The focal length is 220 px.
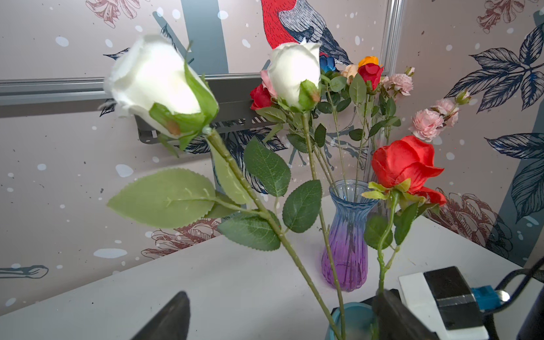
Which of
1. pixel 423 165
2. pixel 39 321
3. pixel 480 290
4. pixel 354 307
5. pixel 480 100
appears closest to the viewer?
pixel 480 290

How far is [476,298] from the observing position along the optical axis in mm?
155

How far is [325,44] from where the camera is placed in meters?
0.68

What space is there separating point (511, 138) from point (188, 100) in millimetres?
776

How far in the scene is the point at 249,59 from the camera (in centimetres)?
59.7

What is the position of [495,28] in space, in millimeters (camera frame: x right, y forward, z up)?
(551, 522, 324)

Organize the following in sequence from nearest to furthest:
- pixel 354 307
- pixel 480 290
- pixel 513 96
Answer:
pixel 480 290
pixel 354 307
pixel 513 96

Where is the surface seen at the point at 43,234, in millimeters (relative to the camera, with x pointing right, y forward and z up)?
(-492, 497, -131)

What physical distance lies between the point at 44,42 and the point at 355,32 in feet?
2.53

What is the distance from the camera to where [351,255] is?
45.7 centimetres

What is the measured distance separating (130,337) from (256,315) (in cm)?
24.2

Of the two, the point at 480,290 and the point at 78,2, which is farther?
the point at 78,2

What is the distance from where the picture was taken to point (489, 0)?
52.4cm

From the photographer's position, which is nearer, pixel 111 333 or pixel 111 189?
pixel 111 333

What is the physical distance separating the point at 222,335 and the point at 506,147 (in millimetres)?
797

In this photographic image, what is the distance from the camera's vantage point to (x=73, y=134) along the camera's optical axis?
0.47m

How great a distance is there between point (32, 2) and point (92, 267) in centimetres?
51.8

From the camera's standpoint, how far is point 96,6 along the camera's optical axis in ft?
1.43

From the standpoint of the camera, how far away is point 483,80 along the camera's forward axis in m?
0.56

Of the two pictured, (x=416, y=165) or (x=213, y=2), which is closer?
(x=416, y=165)

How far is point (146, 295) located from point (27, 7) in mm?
552

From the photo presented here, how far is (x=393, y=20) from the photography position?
0.73 m

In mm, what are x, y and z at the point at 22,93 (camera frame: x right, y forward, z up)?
(-415, 389, 119)
